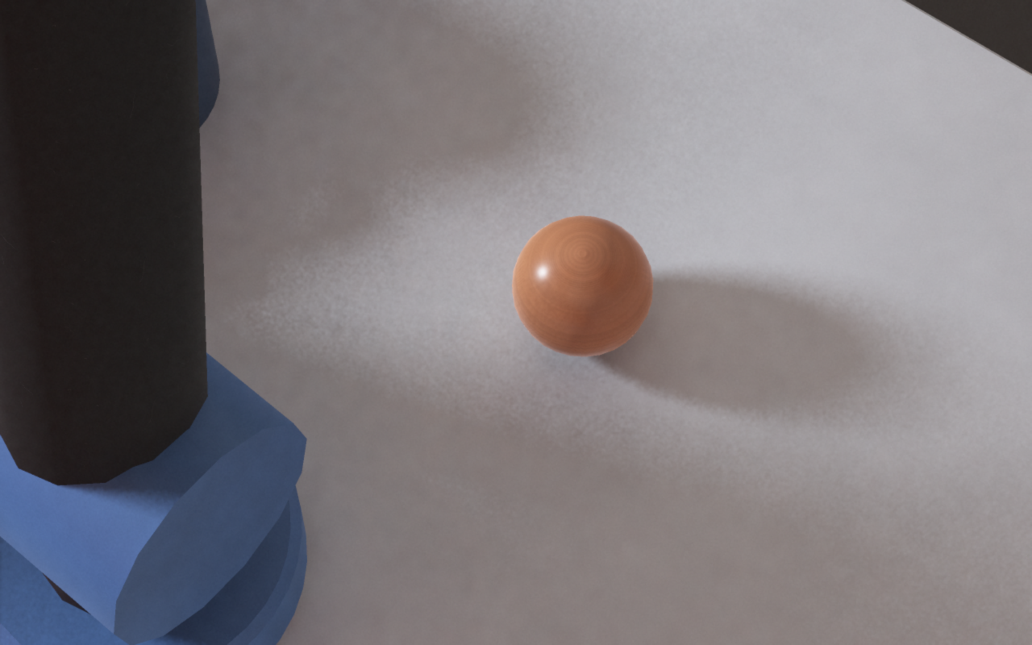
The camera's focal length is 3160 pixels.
Which is nearer in depth, the point at x=218, y=530 or the point at x=364, y=145?
1. the point at x=364, y=145
2. the point at x=218, y=530
Answer: 2
Depth of the point at x=709, y=588 from the viewer?
1. 228 centimetres
2. 124 centimetres
Answer: 2
Determine whether the ball near x=582, y=286 is located at a distance greater than 89 centimetres from the camera.
1. Yes
2. No
Answer: 1
The point at x=201, y=518 — depth?
1. 55 centimetres
2. 111 centimetres
3. 457 centimetres
4. 226 centimetres
Answer: 2
I need to know: is the point at x=494, y=277 over 100 centimetres from the camera?
1. Yes
2. No
Answer: 1
Where along the depth axis is the point at x=120, y=450, counting from the camera?
1. 55 centimetres
2. 108 centimetres
3. 210 centimetres
Answer: 2
